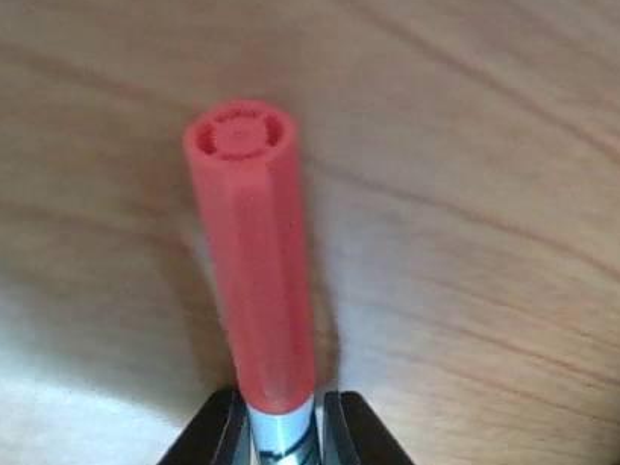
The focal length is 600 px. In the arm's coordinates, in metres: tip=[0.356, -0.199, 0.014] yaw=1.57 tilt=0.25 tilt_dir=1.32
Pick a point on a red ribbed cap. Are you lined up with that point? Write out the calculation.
Red ribbed cap: pixel (247, 255)
Spot straight below the gripper: (288, 425)
Offset right in the picture ≈ -0.006 m
Offset up in the picture ≈ 0.037 m
Picture right, in the arm's axes = (cos(yaw), sin(yaw)) = (cos(1.57), sin(1.57)) = (0.001, 1.000)
Picture up, in the arm's axes = (-sin(yaw), cos(yaw)) = (-1.000, 0.001)
Move = offset right · picture right + offset up · picture up = -0.006 · (0.001, 1.000) + 0.037 · (-1.000, 0.001) = (-0.037, -0.006) m
Goal = tip + move = (0.356, -0.199) + (-0.037, -0.006) = (0.319, -0.205) m
Distance to move = √((-0.037)² + (-0.006)²) = 0.037 m
Lined up (within 0.02 m)? 0.037 ≥ 0.02, so no
